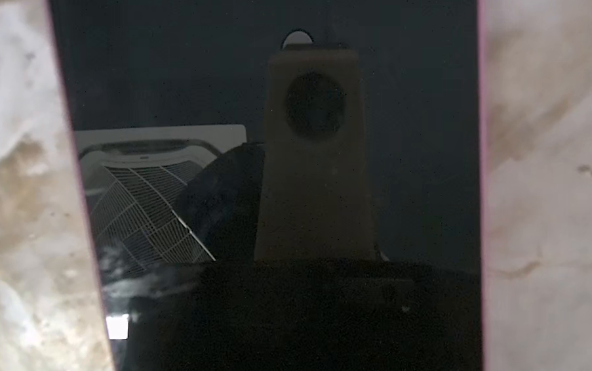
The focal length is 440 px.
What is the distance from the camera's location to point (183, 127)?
86 millimetres

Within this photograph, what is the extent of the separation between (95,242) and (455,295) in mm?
73

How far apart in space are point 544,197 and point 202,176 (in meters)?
0.07

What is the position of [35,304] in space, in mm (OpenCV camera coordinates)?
(-54, 23, 92)

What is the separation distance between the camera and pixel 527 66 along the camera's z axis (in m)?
0.08

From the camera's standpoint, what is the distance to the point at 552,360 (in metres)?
0.09

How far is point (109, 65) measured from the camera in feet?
0.28

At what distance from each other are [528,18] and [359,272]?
54 mm

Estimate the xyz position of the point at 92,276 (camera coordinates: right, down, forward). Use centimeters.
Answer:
(-4.1, 1.8, 9.0)

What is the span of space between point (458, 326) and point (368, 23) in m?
0.06

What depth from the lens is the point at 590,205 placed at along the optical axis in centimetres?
8.5

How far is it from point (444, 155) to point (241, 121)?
39mm

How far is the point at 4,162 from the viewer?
0.09 m

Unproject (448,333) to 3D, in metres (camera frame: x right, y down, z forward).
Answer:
(0.031, 0.029, 0.089)

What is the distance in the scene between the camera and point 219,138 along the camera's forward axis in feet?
0.28

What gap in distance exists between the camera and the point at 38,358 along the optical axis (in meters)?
0.09

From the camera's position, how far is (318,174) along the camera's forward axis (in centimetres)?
8.6
